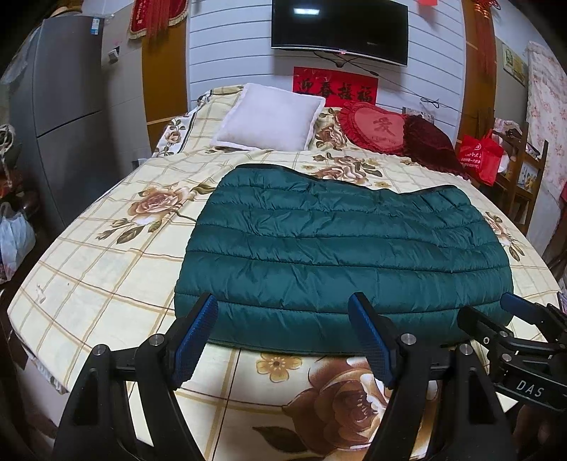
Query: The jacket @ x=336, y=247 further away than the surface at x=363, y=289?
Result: Yes.
